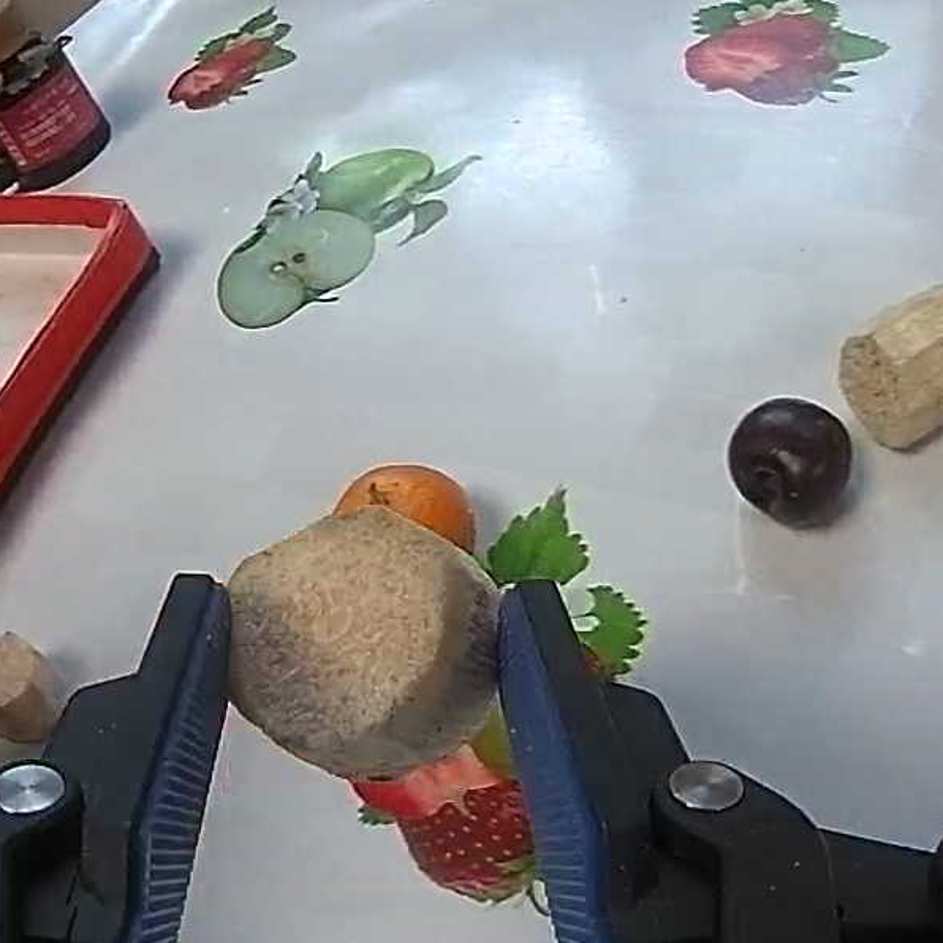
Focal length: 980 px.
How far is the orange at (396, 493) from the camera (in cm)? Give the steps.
Physical size ≈ 2.8 cm
Edge pixels: (353, 481), (474, 516)
Size in pixels = √((474 - 353)² + (516 - 481)²) = 126 px
Distance from the camera = focal length × physical size / size in pixels = 980 × 2.8 / 126 = 21.8 cm
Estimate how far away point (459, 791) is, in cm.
18.9
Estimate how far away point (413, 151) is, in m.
0.36
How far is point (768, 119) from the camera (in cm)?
29.4
